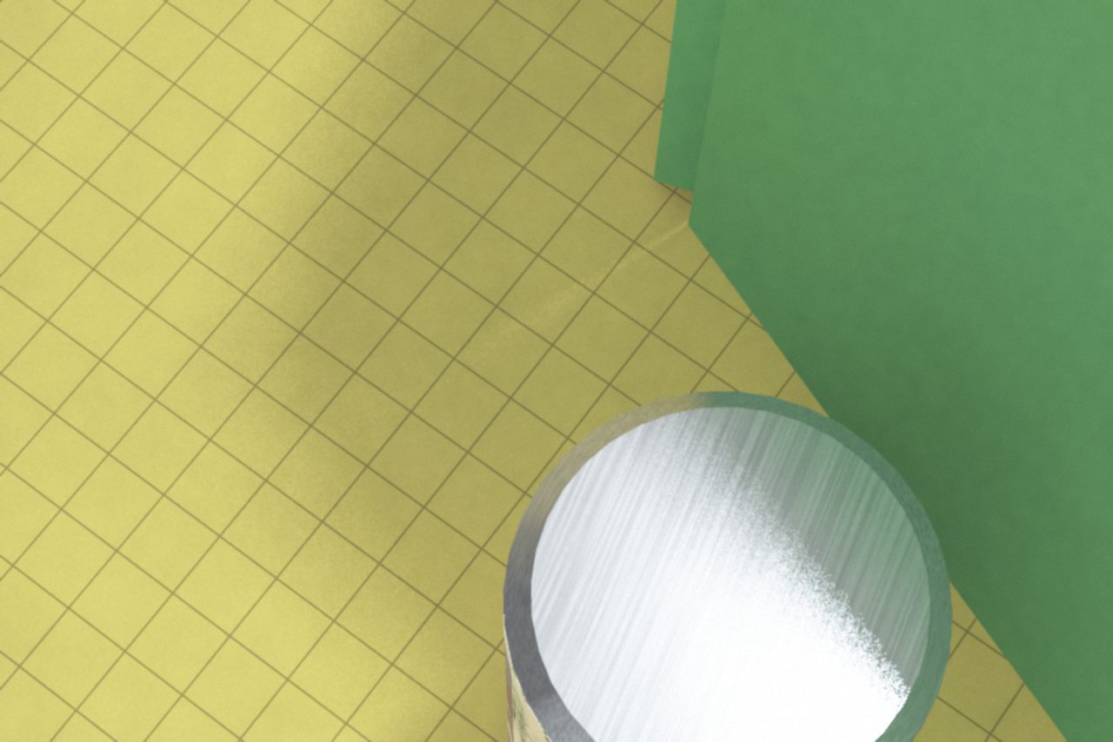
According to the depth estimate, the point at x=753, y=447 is 31 cm from the camera.
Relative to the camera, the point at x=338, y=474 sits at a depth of 44 cm.
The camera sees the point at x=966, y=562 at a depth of 42 cm.
